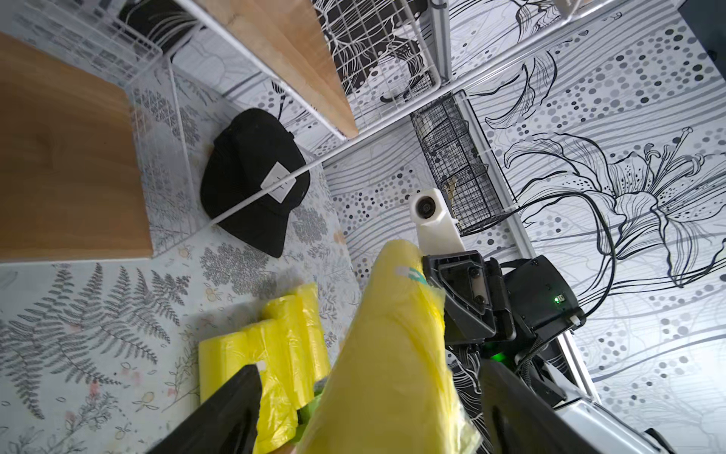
Q: The black cap at pixel (251,177) or the spot at (85,264), which one's closer? Use a full sentence.
A: Looking at the spot at (85,264) and the black cap at pixel (251,177), the camera sits closer to the spot at (85,264).
Q: What's the camera depth reading for the spot at (171,273)? Use a full sentence.
A: Looking through the camera, the spot at (171,273) is about 282 mm away.
Q: Is the spot at (146,296) at a shallower depth than the spot at (209,433)? Return a boolean.
A: false
